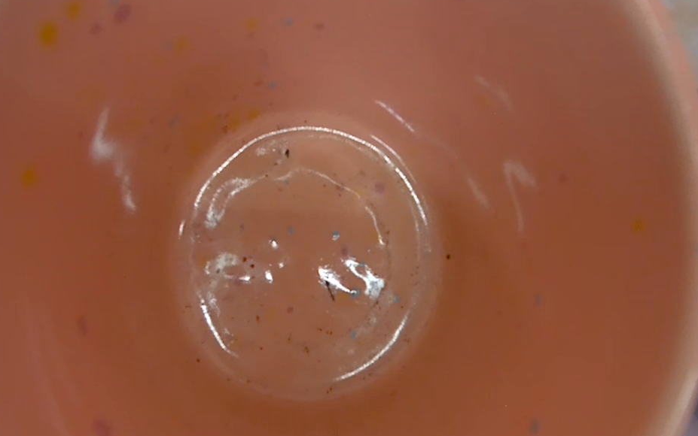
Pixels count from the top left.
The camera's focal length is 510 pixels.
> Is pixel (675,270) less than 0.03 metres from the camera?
no
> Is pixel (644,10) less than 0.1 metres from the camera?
yes
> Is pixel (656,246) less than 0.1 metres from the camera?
yes
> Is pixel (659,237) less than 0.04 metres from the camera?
no
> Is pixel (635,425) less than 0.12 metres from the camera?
yes
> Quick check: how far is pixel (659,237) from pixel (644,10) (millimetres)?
around 26 millimetres
